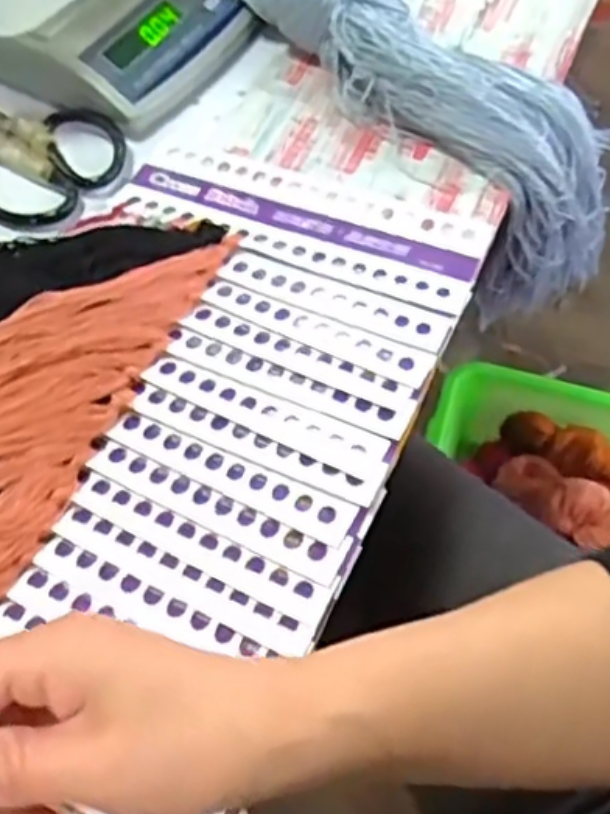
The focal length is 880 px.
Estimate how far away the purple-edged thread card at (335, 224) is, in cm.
58.2
